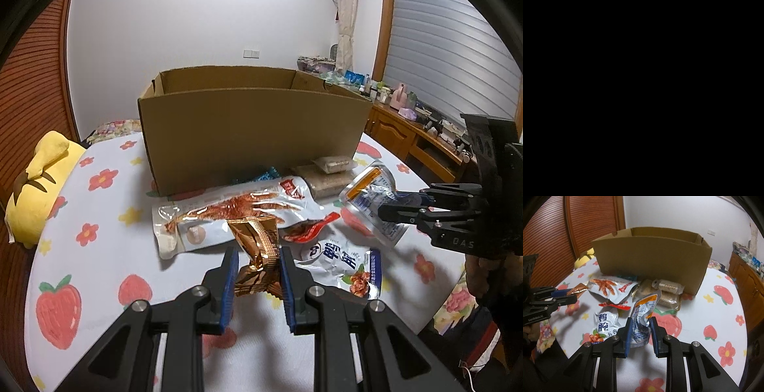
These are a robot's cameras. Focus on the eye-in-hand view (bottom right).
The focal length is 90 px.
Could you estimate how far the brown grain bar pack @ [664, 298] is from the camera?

0.177 meters.

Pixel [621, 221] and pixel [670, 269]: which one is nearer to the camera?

Pixel [670, 269].

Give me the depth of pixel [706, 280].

0.238 meters.

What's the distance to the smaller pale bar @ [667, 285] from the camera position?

0.179 meters.

